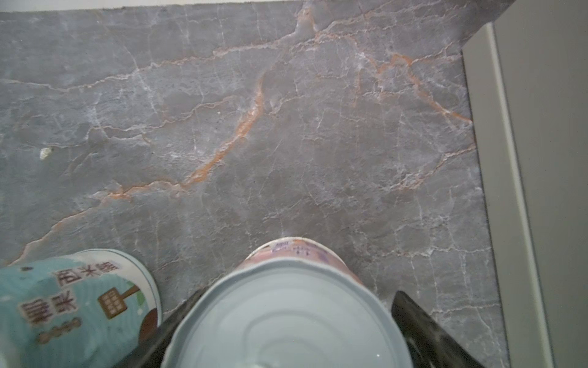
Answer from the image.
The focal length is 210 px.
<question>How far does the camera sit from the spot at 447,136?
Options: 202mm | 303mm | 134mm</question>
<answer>134mm</answer>
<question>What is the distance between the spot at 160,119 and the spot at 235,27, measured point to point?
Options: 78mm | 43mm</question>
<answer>78mm</answer>
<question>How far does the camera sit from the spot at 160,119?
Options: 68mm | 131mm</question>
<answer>131mm</answer>
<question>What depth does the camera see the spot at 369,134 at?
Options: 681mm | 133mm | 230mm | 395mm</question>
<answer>133mm</answer>
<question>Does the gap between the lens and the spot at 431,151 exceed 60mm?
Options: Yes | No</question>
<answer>Yes</answer>
